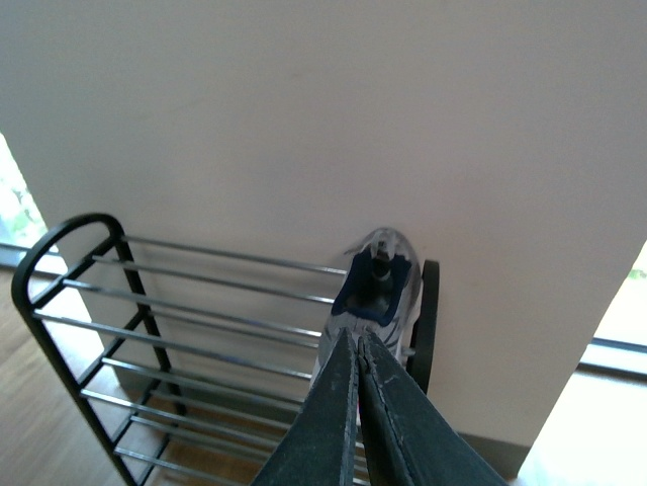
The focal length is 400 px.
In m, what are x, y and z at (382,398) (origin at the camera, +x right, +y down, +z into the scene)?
(0.011, 0.028, 0.074)

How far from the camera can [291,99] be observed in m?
0.473

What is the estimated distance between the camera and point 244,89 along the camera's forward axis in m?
0.481

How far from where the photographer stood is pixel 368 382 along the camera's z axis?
8.2 centimetres

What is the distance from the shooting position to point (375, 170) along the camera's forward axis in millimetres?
498

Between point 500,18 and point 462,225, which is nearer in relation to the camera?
point 500,18

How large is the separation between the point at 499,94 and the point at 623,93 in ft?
0.387

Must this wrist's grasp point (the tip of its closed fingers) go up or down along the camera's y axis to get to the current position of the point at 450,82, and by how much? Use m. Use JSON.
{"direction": "up", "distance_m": 0.199}

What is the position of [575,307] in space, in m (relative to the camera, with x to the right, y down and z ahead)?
(0.350, 0.083, 0.555)

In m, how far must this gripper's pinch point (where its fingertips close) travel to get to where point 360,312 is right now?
0.261

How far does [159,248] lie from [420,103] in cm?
46.2

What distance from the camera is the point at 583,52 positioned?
0.391 meters

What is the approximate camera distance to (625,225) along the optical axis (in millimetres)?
476

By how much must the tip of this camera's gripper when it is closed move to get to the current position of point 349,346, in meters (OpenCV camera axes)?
(-0.002, -0.001, -0.012)

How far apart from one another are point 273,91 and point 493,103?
24.8 centimetres

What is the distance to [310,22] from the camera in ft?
1.386

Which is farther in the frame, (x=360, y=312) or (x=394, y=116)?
(x=394, y=116)

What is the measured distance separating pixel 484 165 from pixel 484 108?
6.6 centimetres

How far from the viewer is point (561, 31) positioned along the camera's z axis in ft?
1.267

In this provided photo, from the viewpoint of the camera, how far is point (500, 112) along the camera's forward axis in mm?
435

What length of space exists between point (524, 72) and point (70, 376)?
73.6 centimetres

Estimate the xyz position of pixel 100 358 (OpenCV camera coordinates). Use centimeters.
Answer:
(-36.6, 18.2, 65.5)

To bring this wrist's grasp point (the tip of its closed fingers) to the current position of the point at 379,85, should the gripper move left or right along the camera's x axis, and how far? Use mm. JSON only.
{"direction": "right", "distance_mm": 54}

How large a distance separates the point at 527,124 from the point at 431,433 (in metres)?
0.456
